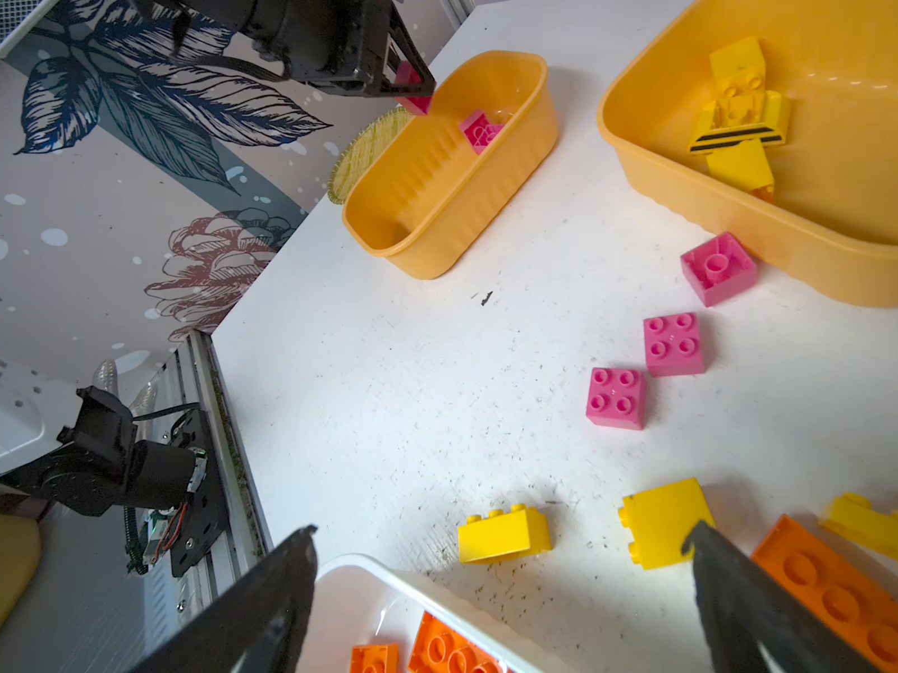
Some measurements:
Prompt: Vertically, in the tool's frame, how far is it from the tool tip's line to the yellow-orange plastic tub near (456,192)? Report lengths in meters.
Response: Up 0.038 metres.

Prompt: Determine if the end effector, advanced 0.1 metres along its pointing direction, would still be short of the small pink studded plastic cube near (617,386). True or false?
Response: True.

Prompt: Which side of the fingers is the yellow-orange plastic tub near (456,192) on, and how far over? Report lengths in meters.
Response: Left 0.039 metres.

Prompt: How far must you still advance to be level with the yellow block near (497,538)? Report lengths in meters.
Response: 0.084 metres.

